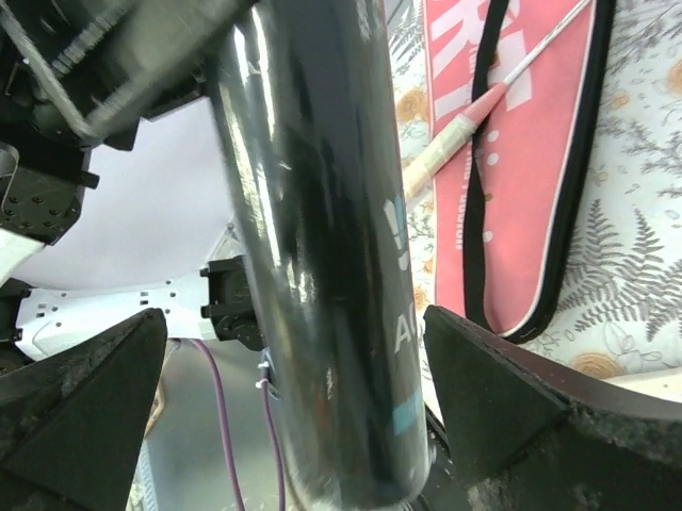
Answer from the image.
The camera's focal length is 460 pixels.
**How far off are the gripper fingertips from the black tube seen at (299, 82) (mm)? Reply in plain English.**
Roughly 72 millimeters.

